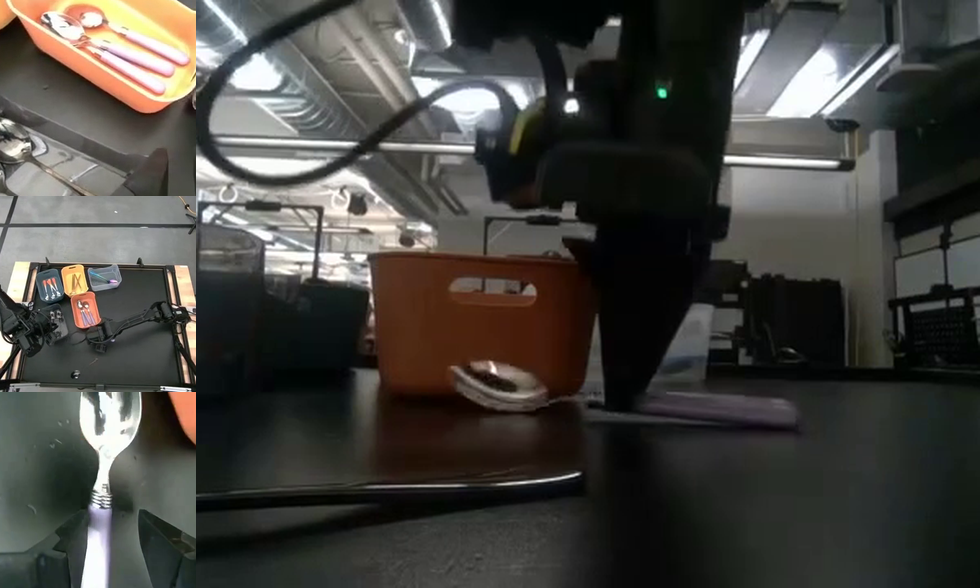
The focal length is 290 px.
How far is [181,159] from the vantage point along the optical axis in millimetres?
322

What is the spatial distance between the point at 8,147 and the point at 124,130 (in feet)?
0.392

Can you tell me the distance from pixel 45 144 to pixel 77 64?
3.50 inches

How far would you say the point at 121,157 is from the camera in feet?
0.915

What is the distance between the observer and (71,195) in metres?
0.302

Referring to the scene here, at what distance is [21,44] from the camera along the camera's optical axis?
1.196 feet

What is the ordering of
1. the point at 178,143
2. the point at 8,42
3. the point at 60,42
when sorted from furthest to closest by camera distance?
the point at 8,42 > the point at 178,143 > the point at 60,42

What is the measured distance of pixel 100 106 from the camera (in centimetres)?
34.1

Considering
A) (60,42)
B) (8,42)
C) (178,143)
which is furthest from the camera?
(8,42)

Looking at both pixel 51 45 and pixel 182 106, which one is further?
pixel 182 106

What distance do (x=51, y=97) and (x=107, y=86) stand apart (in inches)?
2.60

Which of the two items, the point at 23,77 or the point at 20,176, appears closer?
the point at 20,176

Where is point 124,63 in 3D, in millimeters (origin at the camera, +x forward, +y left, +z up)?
(347, -32, 40)

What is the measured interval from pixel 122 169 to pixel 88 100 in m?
0.088

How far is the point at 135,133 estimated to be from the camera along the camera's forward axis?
0.331 meters

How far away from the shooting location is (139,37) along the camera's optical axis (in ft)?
1.185

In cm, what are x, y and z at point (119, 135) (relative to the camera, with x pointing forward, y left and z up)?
(33.0, -2.5, -4.2)

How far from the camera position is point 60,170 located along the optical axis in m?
0.311

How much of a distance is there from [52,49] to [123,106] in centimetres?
9.9

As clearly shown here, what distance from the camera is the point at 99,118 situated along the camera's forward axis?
33.6cm

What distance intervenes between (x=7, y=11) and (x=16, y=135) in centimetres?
13.9

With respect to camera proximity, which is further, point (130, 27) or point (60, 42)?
point (130, 27)

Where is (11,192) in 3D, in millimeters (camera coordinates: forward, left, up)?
(300, 83, -93)
